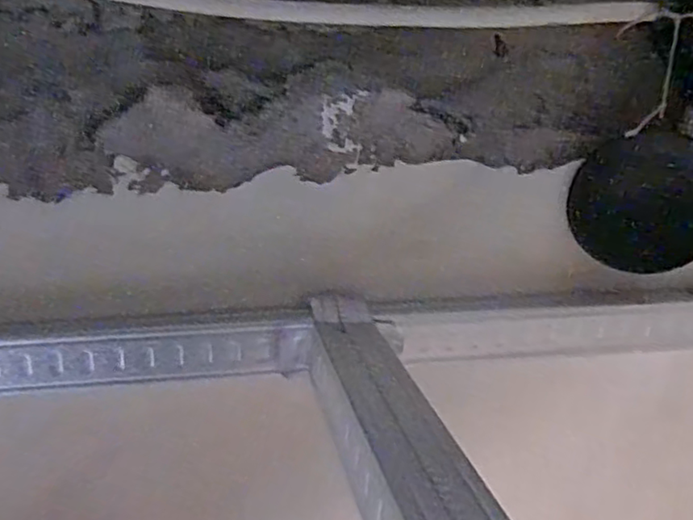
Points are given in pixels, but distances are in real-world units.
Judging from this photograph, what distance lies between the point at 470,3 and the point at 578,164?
0.367ft

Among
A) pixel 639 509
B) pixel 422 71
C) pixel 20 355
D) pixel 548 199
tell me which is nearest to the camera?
pixel 20 355

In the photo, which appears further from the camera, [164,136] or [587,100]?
[587,100]

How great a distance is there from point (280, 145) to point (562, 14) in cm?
17.5

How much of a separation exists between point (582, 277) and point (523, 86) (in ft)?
0.39

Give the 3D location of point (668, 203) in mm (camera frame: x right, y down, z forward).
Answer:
(183, -33, 373)

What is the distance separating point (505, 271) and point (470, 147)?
0.251 ft

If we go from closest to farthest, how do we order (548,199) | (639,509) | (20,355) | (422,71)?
(20,355) → (422,71) → (548,199) → (639,509)

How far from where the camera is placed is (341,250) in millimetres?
352

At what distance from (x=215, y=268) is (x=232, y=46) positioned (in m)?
0.12

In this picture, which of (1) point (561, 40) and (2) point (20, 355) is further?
(1) point (561, 40)

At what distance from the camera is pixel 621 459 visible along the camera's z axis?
456mm

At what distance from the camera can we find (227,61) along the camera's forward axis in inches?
12.49

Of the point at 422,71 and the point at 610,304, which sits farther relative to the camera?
the point at 610,304

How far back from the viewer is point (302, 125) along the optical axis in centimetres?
33.1

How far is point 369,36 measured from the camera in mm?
329

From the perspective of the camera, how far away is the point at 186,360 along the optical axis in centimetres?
33.2

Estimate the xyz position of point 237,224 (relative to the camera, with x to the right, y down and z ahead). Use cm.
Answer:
(-6.0, -1.9, 33.3)

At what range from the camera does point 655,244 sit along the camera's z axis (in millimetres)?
377

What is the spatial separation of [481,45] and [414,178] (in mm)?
82

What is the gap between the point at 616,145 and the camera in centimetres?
37.1

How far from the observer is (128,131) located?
0.31m

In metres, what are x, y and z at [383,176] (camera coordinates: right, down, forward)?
(0.020, -0.047, 0.350)
